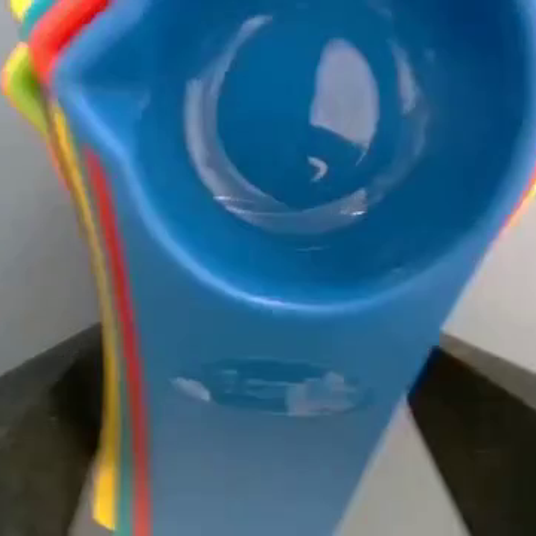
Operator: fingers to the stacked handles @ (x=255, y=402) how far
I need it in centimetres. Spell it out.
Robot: three centimetres
